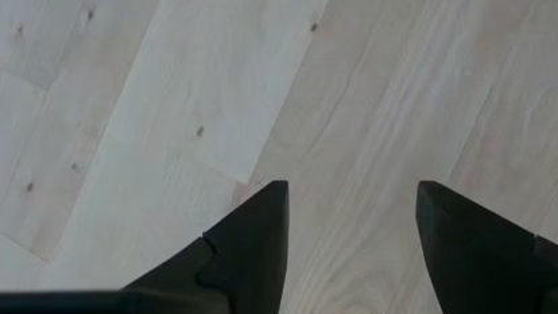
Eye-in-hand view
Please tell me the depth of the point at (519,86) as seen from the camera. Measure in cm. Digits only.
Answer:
19.8
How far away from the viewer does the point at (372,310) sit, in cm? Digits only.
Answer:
22.3
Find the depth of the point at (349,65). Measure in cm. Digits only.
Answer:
22.2
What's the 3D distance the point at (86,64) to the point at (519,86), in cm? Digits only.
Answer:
24.1
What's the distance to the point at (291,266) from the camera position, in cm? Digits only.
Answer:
23.5
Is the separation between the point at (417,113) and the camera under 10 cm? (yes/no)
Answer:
No.
